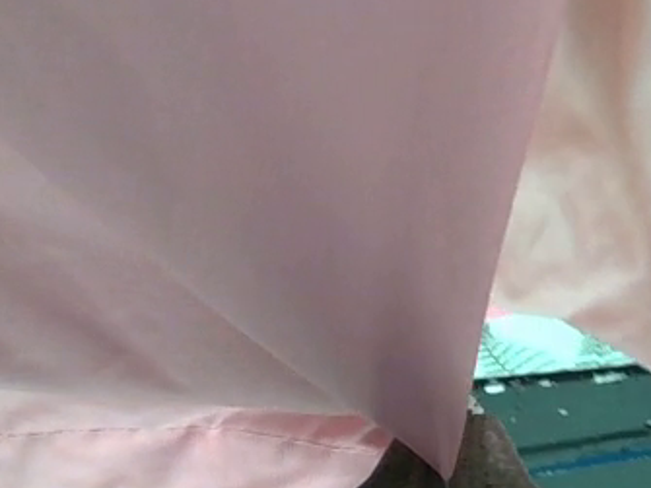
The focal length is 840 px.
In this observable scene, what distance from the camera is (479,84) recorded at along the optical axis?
148mm

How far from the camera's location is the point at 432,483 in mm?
100

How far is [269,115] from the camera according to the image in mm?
150

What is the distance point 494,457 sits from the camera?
0.356 feet

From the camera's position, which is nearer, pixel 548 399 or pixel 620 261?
pixel 620 261

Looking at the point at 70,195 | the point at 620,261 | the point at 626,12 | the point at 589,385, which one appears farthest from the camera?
the point at 589,385

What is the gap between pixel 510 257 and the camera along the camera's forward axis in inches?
7.36

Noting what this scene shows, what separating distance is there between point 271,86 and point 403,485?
76 mm

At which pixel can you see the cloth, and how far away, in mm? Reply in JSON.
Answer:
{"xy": [131, 137], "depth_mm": 151}

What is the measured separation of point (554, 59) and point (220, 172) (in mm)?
67

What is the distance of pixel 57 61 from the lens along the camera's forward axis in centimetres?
14.3

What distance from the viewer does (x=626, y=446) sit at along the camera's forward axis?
1.095 ft

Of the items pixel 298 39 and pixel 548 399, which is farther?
pixel 548 399

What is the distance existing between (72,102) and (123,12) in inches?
0.70

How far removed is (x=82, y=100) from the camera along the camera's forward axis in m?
0.147

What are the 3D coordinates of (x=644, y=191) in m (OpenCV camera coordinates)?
(0.065, -0.011, 0.164)

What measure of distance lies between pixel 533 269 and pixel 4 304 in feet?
0.361

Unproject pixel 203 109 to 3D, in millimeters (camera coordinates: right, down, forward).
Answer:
(-20, -22, 149)
